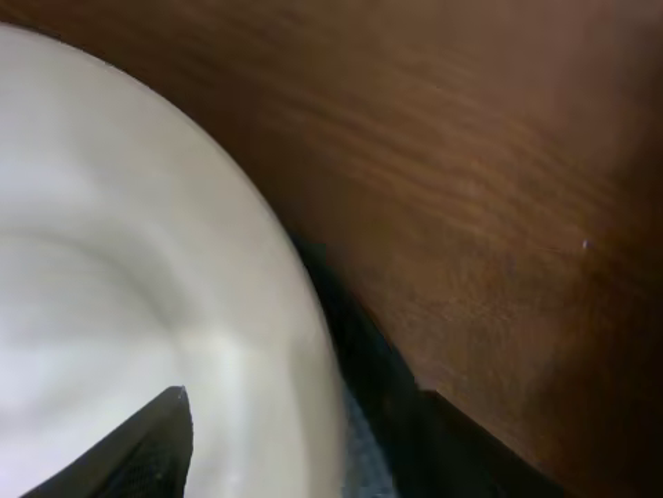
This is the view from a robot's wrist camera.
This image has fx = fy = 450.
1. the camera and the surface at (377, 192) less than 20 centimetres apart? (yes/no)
yes
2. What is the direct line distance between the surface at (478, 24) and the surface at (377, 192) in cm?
8.2 centimetres
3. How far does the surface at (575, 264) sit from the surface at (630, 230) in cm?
2.6 centimetres
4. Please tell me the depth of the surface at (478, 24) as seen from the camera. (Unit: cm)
18.1 centimetres
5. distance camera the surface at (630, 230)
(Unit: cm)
17.3 centimetres
